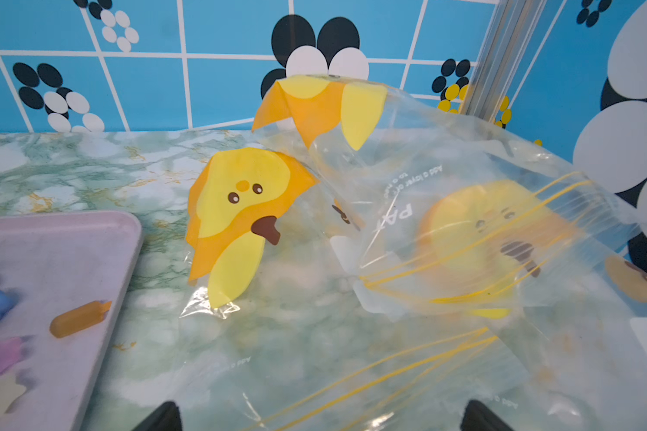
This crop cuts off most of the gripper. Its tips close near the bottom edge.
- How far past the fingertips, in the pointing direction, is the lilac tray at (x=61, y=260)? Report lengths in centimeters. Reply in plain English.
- The remaining forward travel before the fingers are even with the lilac tray at (x=61, y=260) is 12.5 cm.
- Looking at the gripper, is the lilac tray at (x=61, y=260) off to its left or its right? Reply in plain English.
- For alignment with the lilac tray at (x=61, y=260), the direction of travel is left.
